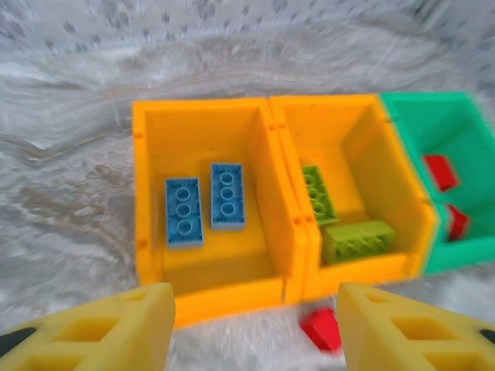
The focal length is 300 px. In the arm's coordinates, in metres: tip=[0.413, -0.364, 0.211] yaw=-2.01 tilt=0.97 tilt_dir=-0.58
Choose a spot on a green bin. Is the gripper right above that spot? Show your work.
Green bin: pixel (433, 104)
Spot straight below the gripper: (210, 333)
Offset right in the image ≈ 0.224 m
Offset up in the image ≈ 0.227 m
Image right, in the arm's axes = (cos(yaw), sin(yaw)) = (cos(-2.01), sin(-2.01)) = (-0.425, -0.905)
Image up, in the arm's axes = (-sin(yaw), cos(yaw)) = (0.905, -0.425)
Move = offset right × image right + offset up × image up = 0.224 × (-0.425, -0.905) + 0.227 × (0.905, -0.425) = (0.110, -0.299) m
Goal = tip + move = (0.413, -0.364) + (0.110, -0.299) = (0.523, -0.663) m
Length of the move = √(0.110² + (-0.299)²) = 0.319 m
Lined up (within 0.02 m)? 0.319 ≥ 0.02, so no
